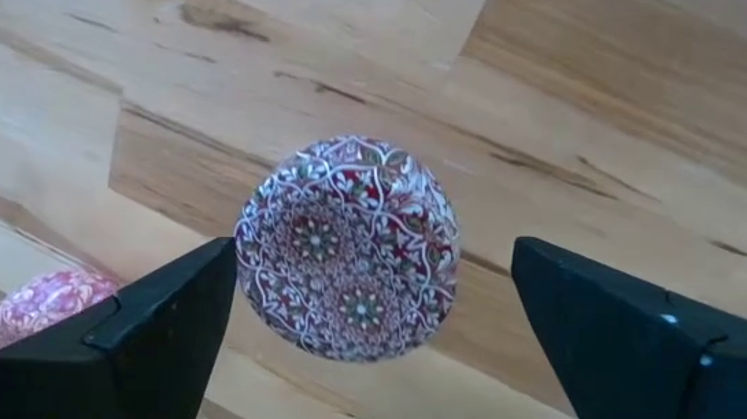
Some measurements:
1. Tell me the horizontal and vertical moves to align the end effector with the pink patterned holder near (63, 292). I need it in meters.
To point right at the pink patterned holder near (63, 292), I need to shift 0.113m left and 0.040m down.
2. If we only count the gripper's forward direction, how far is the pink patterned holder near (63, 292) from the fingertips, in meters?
The remaining forward travel before the fingers are even with the pink patterned holder near (63, 292) is 0.041m.
